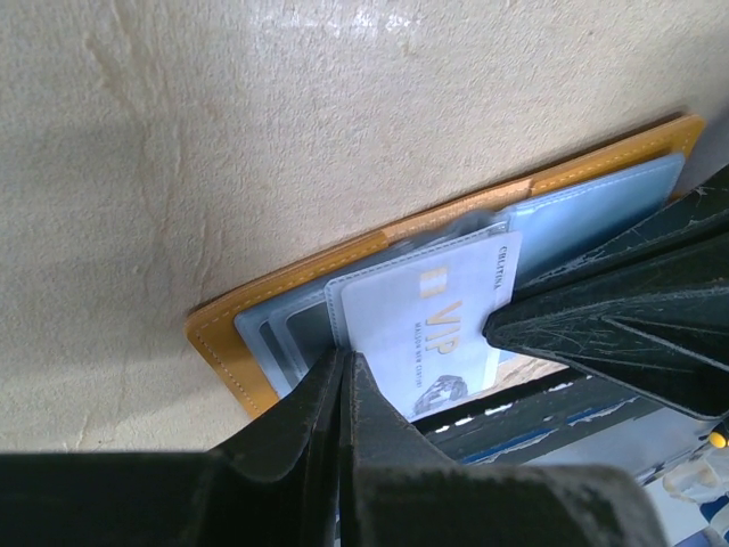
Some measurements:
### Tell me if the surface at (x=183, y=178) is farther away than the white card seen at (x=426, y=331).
No

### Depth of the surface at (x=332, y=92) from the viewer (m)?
0.097 m

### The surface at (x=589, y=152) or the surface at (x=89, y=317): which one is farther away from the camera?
The surface at (x=589, y=152)

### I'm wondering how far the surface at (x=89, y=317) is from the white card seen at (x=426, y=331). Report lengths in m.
0.095 m

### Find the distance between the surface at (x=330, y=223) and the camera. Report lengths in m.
0.123 m

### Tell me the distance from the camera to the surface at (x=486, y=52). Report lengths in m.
0.105 m

